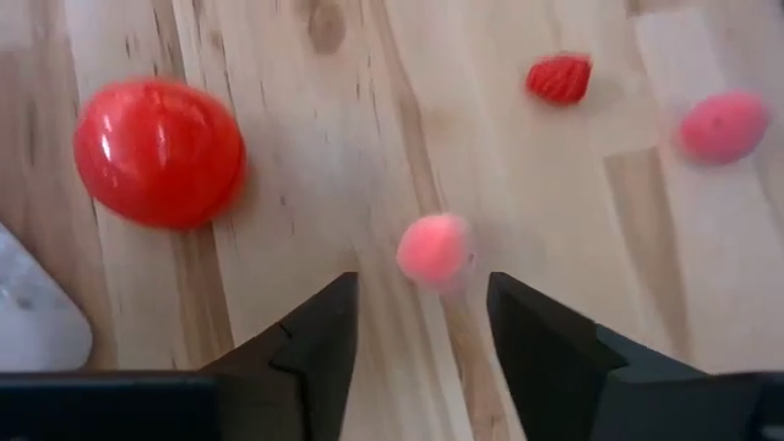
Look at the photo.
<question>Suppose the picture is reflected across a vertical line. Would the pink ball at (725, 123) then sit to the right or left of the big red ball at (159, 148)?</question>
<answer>Left</answer>
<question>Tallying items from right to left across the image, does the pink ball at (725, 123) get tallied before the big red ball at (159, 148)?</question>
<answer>Yes</answer>
